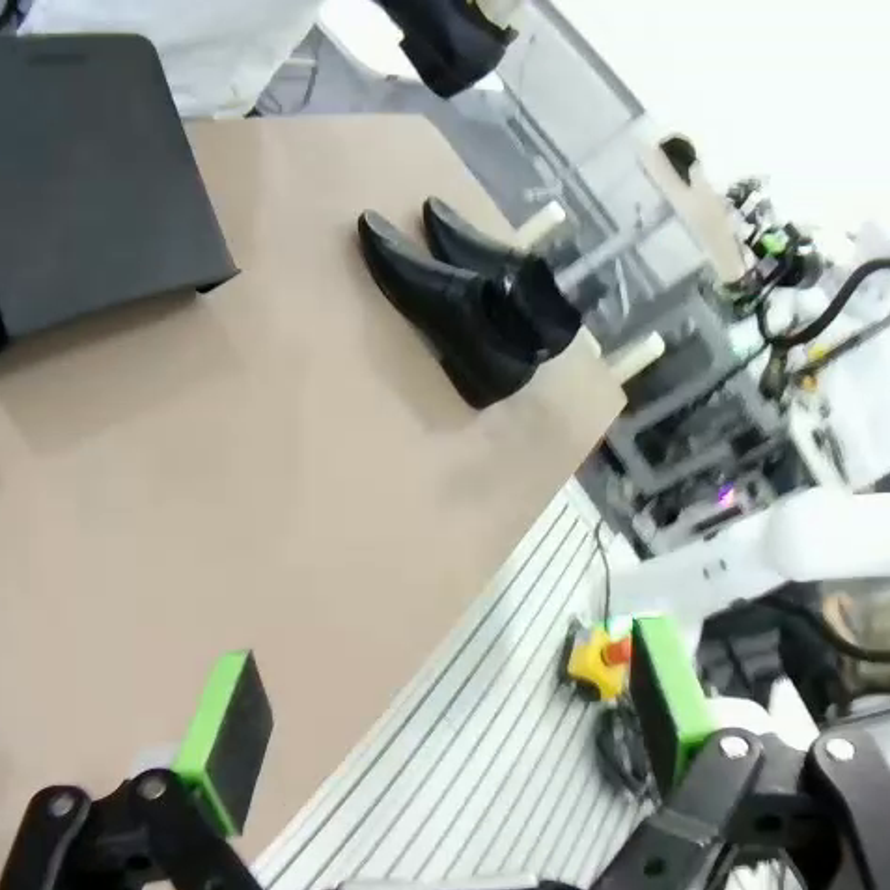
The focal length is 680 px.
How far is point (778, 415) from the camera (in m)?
2.456
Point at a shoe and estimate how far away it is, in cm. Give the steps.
Pixel: (461, 308)
Edges: (404, 235), (520, 387)
Apparent size = √((520 − 404)² + (387 − 235)²) = 191 px
True size ≈ 22.4 cm
Depth = focal length × true size / apparent size = 680 × 22.4 / 191 = 79.7 cm
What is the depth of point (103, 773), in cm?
35.2
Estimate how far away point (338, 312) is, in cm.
69.3
